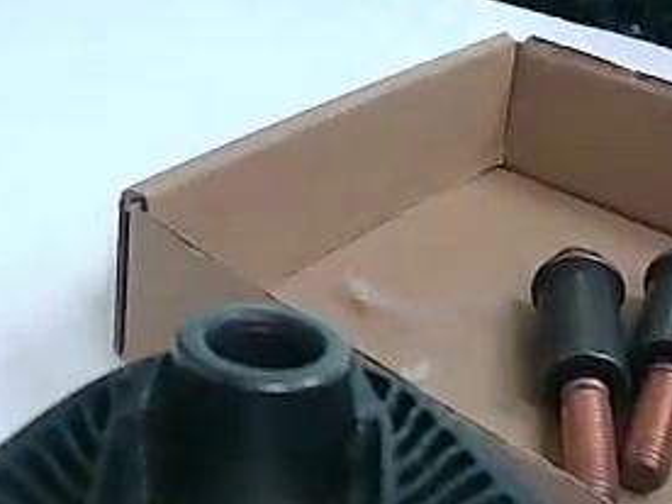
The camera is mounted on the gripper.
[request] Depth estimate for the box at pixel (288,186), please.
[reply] Roughly 0.254 meters from the viewpoint.
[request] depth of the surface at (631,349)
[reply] The camera is 0.240 meters from the surface at (631,349).
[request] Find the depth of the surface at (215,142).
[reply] Estimated at 0.310 meters.
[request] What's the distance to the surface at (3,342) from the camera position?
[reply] I'd estimate 0.230 meters.
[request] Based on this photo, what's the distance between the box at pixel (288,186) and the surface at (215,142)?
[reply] Roughly 0.062 meters in a straight line.
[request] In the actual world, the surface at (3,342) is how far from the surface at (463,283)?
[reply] Close to 0.111 meters.
